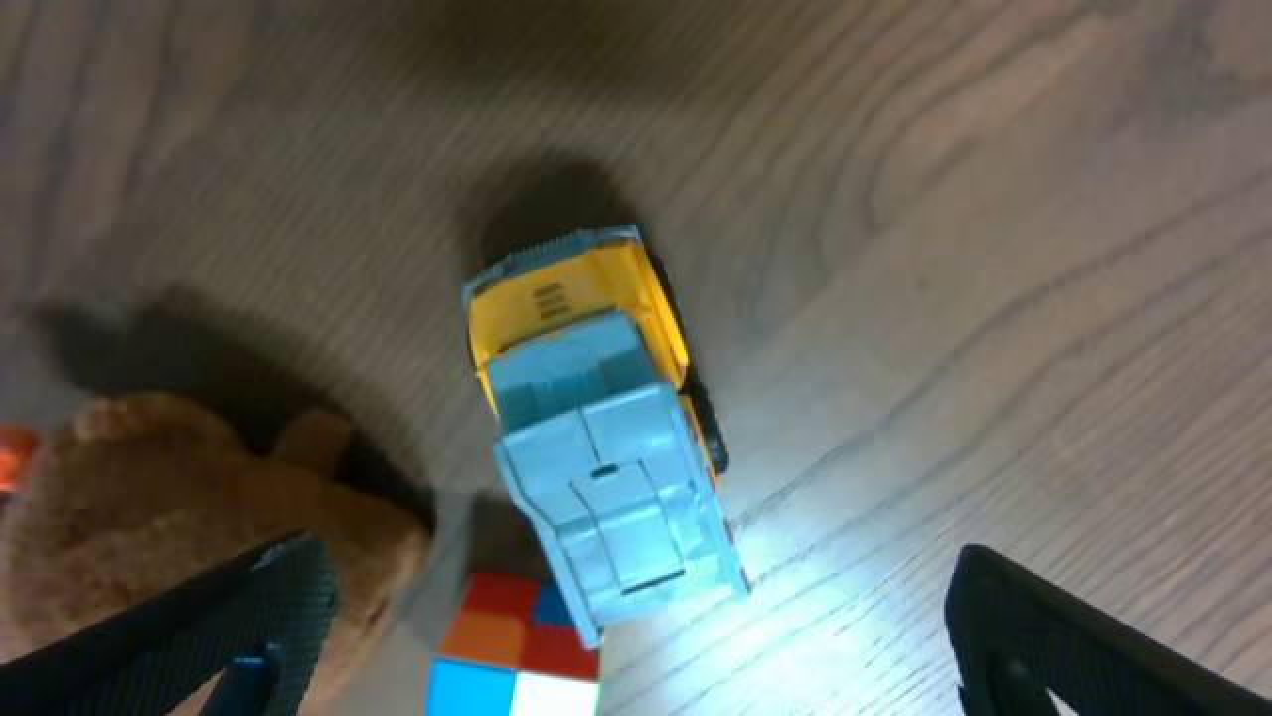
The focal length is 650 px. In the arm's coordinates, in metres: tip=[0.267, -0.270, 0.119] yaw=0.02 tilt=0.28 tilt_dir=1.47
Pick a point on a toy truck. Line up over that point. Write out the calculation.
Toy truck: at (599, 438)
Where the gripper would land: (622, 465)
Offset right in the picture ~ -0.006 m
Offset up in the picture ~ 0.007 m
Picture right, in the arm's axes = (cos(yaw), sin(yaw)) = (cos(0.02), sin(0.02)) = (1.000, 0.020)
Picture up, in the arm's axes = (-sin(yaw), cos(yaw)) = (-0.020, 1.000)
Move = offset right * picture right + offset up * picture up = -0.006 * (1.000, 0.020) + 0.007 * (-0.020, 1.000) = (-0.006, 0.007) m
New position = tip + move = (0.267, -0.270) + (-0.006, 0.007) = (0.261, -0.263) m
Length of the move = sqrt((-0.006)**2 + 0.007**2) = 0.009 m
Lined up to begin with (within 0.02 m)? 0.009 < 0.02, so yes
